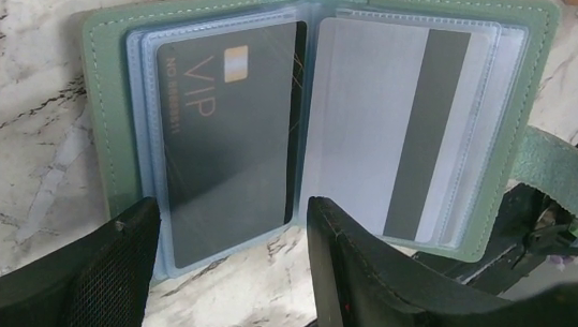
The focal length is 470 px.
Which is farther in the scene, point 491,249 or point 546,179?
point 491,249

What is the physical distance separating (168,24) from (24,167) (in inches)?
2.33

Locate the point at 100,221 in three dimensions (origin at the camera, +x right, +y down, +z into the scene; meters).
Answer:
(-0.064, 0.020, 0.153)

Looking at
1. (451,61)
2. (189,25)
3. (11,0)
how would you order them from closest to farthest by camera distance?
1. (11,0)
2. (189,25)
3. (451,61)

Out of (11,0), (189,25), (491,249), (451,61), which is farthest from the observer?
(491,249)

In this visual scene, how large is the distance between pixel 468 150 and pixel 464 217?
2.7 centimetres

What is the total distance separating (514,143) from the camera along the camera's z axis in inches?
6.33

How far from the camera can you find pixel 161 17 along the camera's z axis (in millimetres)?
128

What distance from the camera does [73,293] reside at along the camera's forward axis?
7.6cm

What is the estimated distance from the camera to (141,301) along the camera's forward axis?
0.396ft

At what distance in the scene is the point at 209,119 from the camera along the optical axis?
14.6cm

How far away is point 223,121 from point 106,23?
0.047 metres

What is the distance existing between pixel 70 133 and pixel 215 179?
4.9 centimetres

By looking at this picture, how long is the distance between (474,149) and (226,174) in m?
0.086

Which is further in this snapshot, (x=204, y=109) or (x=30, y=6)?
(x=204, y=109)

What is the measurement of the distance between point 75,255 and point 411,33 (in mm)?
117

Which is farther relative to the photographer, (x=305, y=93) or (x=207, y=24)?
(x=305, y=93)

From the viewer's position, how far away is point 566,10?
27.9 cm

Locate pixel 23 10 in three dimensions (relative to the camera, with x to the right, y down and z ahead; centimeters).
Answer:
(-6.7, -3.9, 11.1)

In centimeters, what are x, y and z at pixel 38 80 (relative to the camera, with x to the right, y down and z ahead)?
(-6.9, -2.3, 12.1)

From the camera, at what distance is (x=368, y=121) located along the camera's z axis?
16.6cm

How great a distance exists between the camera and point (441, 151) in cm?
16.6

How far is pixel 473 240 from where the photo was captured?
7.14 inches
